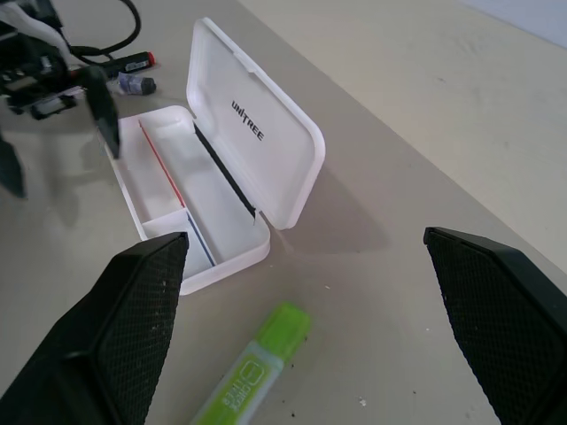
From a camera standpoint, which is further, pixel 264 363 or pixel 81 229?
pixel 81 229

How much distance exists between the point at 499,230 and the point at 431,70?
26.5 centimetres

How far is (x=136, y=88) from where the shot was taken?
379 mm

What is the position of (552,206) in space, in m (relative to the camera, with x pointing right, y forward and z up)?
(0.247, 0.313, 0.004)

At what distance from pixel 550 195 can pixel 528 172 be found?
0.03 m

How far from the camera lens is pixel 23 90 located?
10.24 inches

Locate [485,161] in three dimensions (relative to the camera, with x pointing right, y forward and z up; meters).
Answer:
(0.207, 0.348, 0.050)

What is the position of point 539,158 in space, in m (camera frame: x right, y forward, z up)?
(0.268, 0.356, 0.054)

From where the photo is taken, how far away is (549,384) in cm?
5.9

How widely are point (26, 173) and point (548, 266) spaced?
43.8 centimetres

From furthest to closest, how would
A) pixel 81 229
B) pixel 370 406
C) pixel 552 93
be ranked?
pixel 552 93, pixel 81 229, pixel 370 406

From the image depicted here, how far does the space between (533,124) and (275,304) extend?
36.9 centimetres

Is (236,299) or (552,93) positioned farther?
(552,93)

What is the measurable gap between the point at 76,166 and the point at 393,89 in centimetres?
35.7

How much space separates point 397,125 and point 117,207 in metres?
0.29

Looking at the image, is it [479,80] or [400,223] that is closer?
[400,223]

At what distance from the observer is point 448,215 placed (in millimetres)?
300

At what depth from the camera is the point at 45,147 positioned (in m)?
0.32

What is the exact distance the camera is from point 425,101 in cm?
41.2

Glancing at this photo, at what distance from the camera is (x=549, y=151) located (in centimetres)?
36.5

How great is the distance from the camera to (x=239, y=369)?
20.0 cm

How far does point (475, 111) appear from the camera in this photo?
405 mm

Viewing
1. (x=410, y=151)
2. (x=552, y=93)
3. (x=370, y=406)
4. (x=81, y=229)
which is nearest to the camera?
(x=370, y=406)
